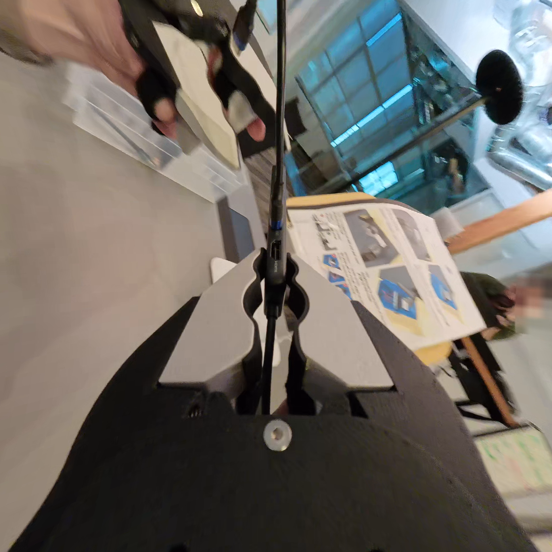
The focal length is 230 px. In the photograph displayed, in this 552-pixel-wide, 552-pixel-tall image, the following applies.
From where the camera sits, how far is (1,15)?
0.178m

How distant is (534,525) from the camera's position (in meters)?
2.668

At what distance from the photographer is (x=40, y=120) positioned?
314mm

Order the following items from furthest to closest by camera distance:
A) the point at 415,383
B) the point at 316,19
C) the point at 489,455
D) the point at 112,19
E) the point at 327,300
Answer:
the point at 316,19 > the point at 489,455 > the point at 112,19 > the point at 327,300 > the point at 415,383

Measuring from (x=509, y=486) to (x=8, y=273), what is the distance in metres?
1.641

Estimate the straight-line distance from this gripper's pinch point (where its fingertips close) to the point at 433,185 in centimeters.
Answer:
561.7

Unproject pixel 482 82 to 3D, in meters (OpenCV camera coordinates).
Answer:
(1.236, -1.155, 1.385)

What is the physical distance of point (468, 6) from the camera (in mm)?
2562

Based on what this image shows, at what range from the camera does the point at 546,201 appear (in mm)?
1906

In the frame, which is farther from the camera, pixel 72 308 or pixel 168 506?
pixel 72 308

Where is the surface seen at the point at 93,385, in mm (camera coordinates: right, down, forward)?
(-193, 117, 246)

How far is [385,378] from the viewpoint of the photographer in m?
0.065

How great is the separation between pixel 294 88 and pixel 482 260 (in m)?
4.543

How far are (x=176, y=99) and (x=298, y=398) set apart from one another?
387 millimetres

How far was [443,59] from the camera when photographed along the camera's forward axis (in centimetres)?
343.4

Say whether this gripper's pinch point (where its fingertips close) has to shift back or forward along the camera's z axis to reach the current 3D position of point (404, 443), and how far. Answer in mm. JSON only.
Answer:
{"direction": "back", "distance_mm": 104}

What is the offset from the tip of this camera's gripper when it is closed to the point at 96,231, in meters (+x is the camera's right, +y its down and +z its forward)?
(-0.244, -0.046, 0.162)

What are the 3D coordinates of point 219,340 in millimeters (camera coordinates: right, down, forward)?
(-19, 21, 76)

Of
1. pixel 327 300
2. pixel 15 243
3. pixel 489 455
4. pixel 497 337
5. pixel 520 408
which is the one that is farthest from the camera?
pixel 520 408

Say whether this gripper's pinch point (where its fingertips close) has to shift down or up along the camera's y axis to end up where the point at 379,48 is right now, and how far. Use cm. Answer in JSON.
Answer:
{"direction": "up", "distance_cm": 447.8}

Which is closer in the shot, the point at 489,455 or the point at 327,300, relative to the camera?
the point at 327,300

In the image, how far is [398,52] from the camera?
15.265ft

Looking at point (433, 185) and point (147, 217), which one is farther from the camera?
point (433, 185)

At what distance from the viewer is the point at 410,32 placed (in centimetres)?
393.3

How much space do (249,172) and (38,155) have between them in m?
2.809

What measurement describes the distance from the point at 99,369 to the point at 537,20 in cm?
384.2
